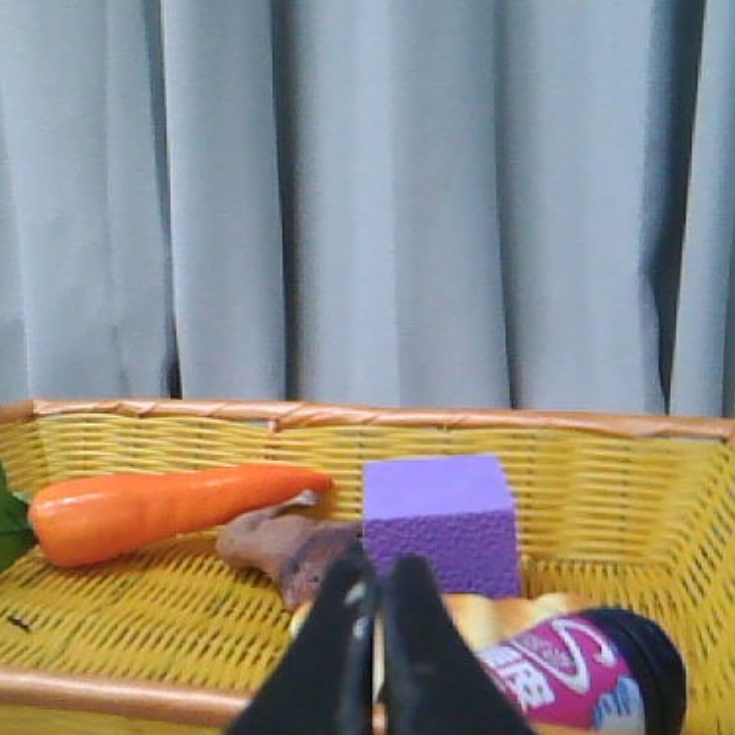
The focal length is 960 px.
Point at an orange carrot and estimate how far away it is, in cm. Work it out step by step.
Pixel: (91, 520)
Opposite edges: (33, 532), (310, 470)
Size in pixels = √((310 − 33)² + (532 − 470)²) = 284 px
Physical size ≈ 13.1 cm
Depth = focal length × physical size / size in pixels = 960 × 13.1 / 284 = 44.3 cm
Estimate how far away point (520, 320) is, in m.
0.69
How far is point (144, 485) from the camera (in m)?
0.46
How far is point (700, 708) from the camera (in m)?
0.33
